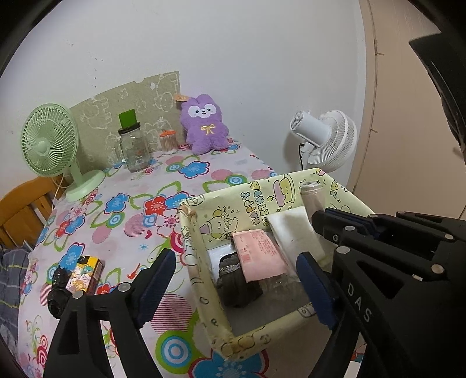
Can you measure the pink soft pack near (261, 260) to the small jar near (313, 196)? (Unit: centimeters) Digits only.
7.9

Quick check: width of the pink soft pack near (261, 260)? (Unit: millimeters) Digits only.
40

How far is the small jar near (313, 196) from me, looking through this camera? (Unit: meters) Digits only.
0.138

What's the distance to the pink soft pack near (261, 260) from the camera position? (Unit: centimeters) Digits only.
16.8

